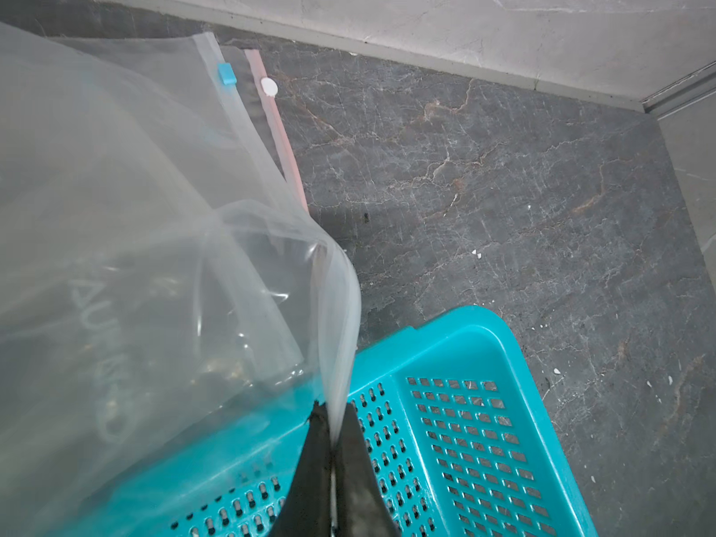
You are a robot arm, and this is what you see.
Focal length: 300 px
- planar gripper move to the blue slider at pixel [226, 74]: 9.2 centimeters to the left; 10.2 centimeters up
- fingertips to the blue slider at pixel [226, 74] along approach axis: 23.0 centimeters
